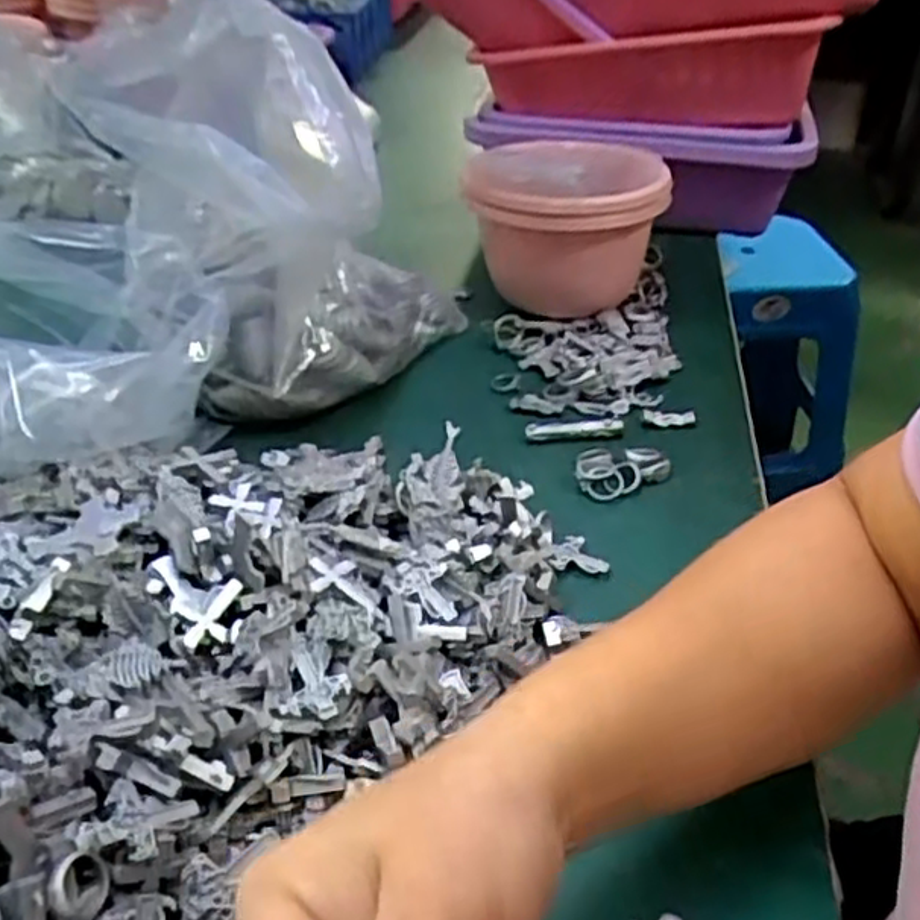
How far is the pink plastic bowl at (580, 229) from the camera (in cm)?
65.6
